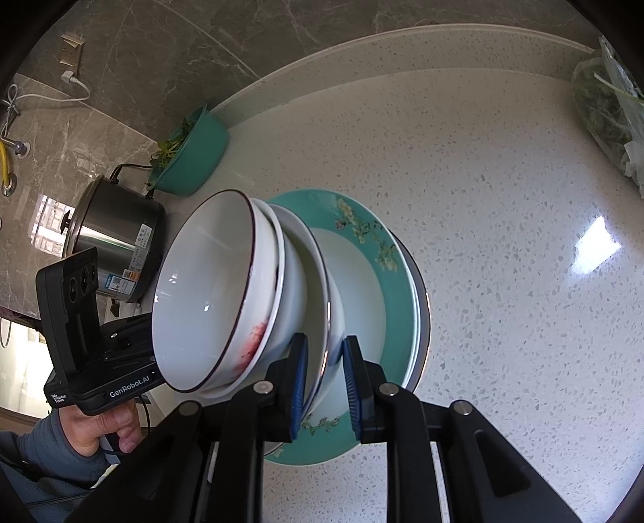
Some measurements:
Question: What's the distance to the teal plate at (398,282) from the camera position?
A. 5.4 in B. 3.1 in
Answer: A.

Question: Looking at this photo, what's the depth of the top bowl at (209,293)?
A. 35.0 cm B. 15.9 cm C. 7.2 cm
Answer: B.

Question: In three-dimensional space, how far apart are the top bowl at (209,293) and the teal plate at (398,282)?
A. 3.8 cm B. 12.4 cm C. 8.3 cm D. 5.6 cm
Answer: B.

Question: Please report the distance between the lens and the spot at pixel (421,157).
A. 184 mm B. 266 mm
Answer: A.

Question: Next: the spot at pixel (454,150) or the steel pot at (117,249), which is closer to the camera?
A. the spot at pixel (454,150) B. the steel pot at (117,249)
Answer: A.

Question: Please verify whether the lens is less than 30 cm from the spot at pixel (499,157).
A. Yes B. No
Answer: A.

